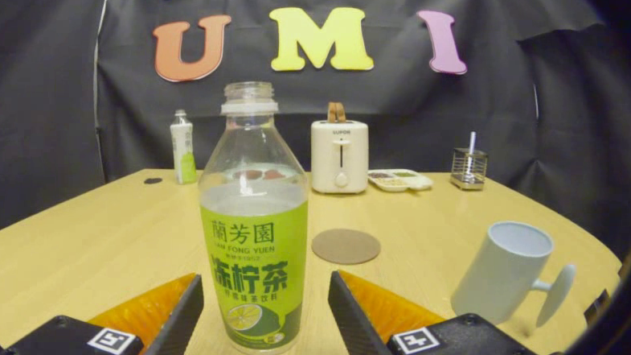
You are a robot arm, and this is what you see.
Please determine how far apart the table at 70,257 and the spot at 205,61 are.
Close to 79.6 centimeters.
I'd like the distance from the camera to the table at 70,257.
About 20.7 centimeters from the camera.
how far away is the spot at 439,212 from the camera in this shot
Its depth is about 44.5 centimeters.
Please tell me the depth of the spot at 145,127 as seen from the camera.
The camera is 76.3 centimeters from the spot at 145,127.
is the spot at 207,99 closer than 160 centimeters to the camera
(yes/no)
yes
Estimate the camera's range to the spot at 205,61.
Looks like 74.3 centimeters.
